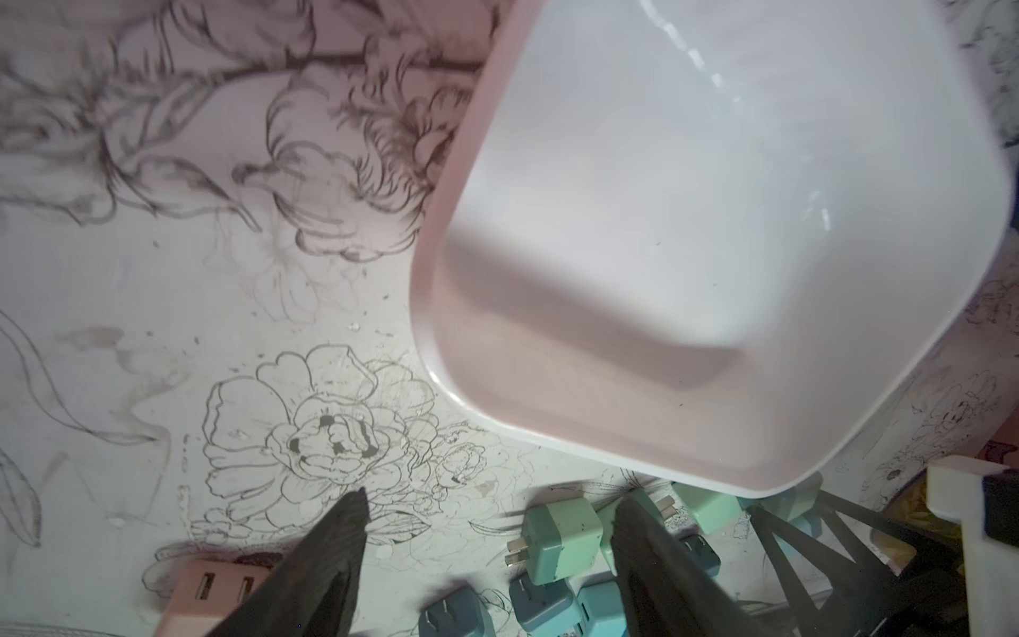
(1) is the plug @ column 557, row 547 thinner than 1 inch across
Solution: no
